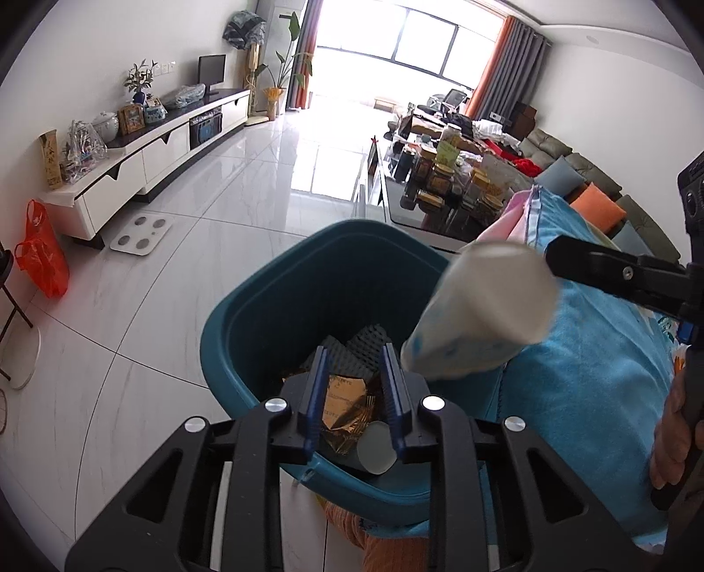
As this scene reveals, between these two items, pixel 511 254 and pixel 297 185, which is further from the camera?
pixel 297 185

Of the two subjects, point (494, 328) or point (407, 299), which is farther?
point (407, 299)

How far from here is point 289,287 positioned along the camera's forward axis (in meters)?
0.20

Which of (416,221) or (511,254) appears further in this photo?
(416,221)

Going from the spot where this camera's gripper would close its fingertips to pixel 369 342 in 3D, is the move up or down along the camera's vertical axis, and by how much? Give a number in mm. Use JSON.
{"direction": "down", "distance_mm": 30}

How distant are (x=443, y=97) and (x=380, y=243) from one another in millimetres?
4520

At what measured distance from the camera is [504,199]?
3.266 feet

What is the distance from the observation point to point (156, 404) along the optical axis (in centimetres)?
57.8

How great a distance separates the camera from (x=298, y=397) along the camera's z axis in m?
0.08

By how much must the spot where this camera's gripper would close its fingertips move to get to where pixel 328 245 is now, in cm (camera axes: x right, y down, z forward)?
(-1.9, -6.4, 7.8)

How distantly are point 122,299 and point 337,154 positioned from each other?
1.90m

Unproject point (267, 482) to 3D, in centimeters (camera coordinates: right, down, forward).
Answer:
(-1.9, 4.4, 4.6)

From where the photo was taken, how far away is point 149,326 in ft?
2.40

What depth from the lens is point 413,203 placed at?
89.3 centimetres

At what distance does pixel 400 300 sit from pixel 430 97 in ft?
15.27

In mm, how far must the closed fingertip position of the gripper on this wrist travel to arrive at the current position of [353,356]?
156

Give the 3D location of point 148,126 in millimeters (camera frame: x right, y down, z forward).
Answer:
(-1164, -892, 997)

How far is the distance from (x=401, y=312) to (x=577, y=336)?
0.17m

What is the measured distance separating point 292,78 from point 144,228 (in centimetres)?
263.1

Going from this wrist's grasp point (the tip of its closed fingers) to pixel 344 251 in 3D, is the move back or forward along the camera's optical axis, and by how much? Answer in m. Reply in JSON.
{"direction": "forward", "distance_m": 0.090}

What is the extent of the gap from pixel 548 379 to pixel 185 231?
1350 mm

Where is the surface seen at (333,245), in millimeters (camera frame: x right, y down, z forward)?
(-16, -30, 211)

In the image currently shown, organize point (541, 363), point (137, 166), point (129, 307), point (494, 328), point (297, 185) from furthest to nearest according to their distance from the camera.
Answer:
point (297, 185)
point (137, 166)
point (129, 307)
point (541, 363)
point (494, 328)

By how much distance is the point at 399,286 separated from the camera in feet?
0.81

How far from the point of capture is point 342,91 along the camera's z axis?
366.2cm

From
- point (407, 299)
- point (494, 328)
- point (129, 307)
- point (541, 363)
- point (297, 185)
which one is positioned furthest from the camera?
point (297, 185)

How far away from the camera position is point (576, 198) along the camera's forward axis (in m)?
1.50
